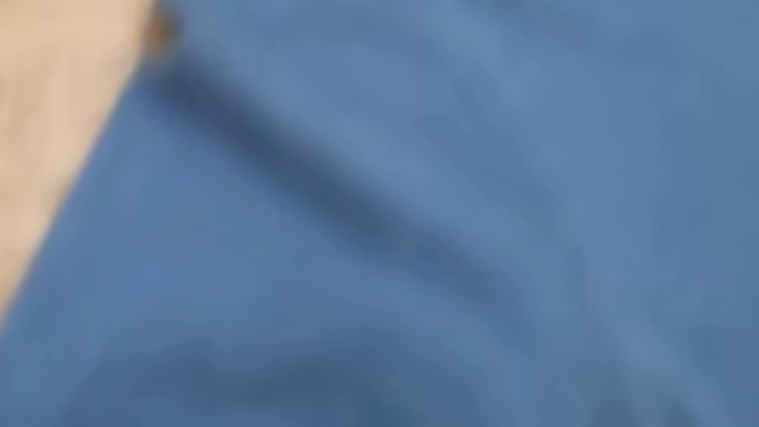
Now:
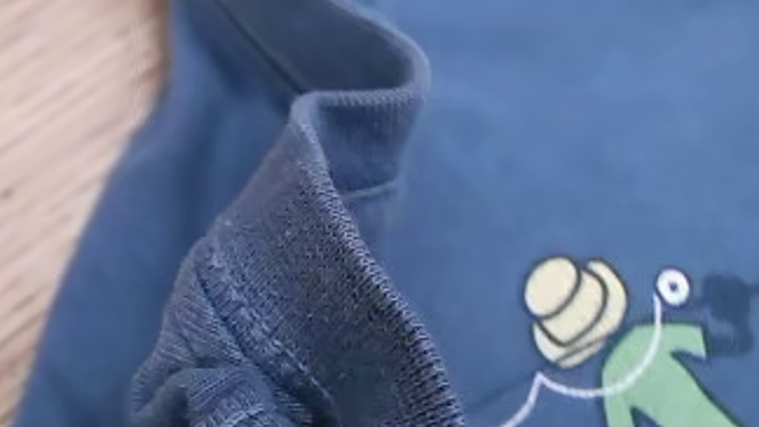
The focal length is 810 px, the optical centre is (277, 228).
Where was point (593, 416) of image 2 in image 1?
out of view
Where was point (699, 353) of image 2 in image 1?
out of view
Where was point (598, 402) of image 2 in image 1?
out of view
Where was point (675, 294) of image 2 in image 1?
out of view
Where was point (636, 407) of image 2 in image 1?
out of view
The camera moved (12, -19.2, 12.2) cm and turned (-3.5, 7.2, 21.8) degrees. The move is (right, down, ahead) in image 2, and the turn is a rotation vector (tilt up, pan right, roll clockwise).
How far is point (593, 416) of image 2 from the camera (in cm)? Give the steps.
Same point in image 1: out of view, so can't triangulate
Depth ≈ 14.2 cm
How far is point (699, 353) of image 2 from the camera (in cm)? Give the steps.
Same point in image 1: out of view, so can't triangulate
Depth ≈ 15.1 cm
